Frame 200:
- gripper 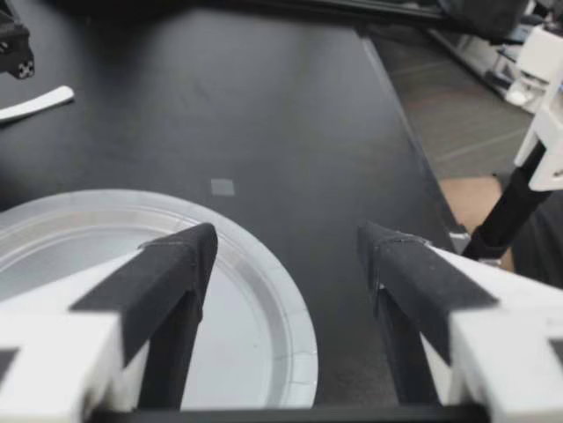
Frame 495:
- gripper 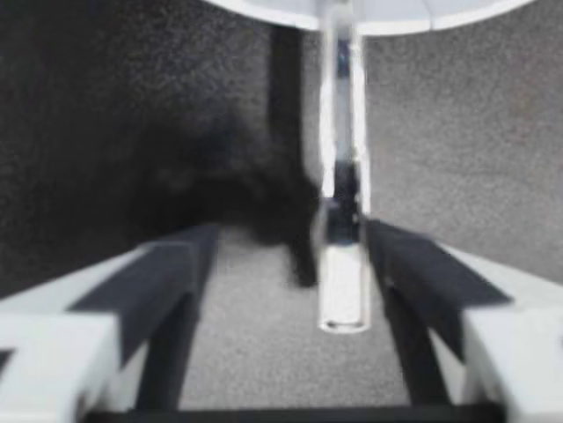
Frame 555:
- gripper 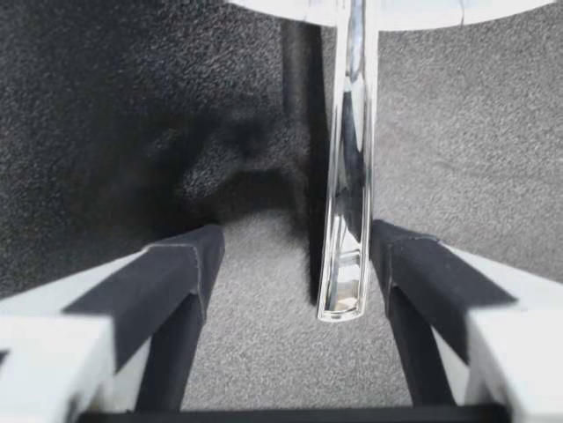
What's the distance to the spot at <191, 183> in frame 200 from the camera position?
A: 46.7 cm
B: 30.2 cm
A

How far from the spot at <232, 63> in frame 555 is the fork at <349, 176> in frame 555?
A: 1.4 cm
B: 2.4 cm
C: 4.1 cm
C

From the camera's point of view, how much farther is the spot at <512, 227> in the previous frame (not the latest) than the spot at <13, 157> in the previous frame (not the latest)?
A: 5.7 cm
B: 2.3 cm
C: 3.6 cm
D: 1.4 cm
A

